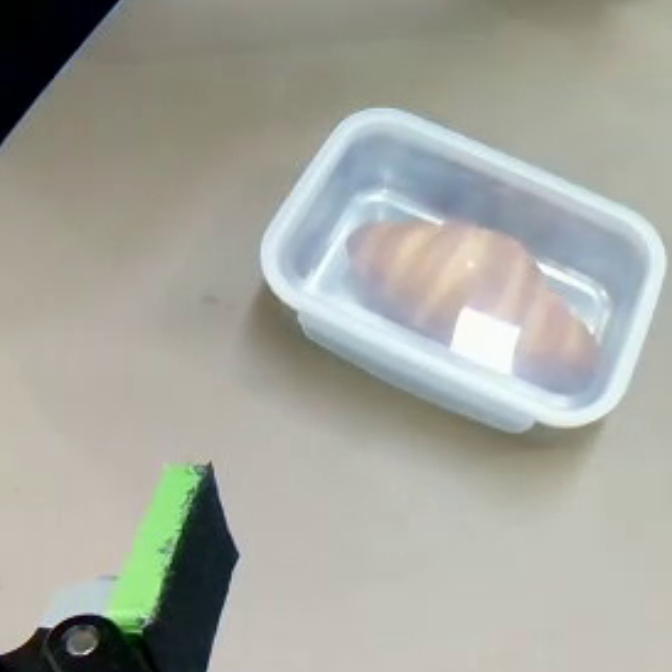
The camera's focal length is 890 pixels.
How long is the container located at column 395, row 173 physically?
Maybe 7.8 inches.
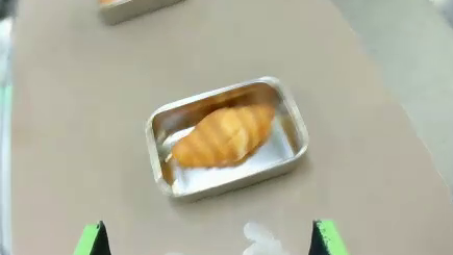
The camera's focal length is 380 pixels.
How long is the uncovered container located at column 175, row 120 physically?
Maybe 7.6 inches.
